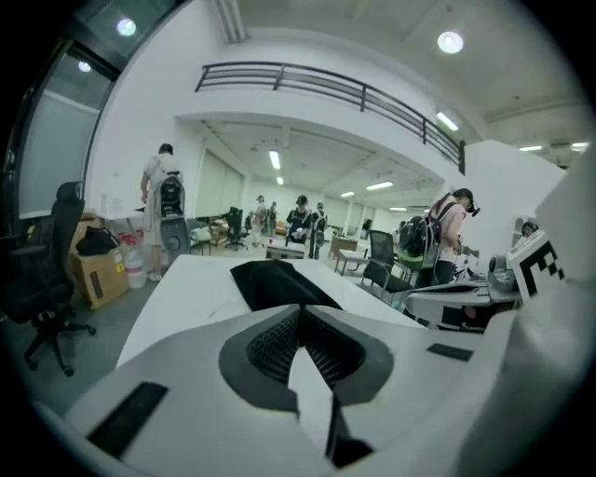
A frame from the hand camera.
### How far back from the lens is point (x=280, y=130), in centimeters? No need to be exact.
242 centimeters

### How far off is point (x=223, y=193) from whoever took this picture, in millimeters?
4319 millimeters

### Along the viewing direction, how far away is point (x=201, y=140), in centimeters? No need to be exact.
238 centimeters

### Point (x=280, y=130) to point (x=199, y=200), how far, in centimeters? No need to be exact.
258 centimeters

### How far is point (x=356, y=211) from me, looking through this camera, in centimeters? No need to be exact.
510 centimeters

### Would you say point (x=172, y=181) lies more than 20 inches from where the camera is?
yes

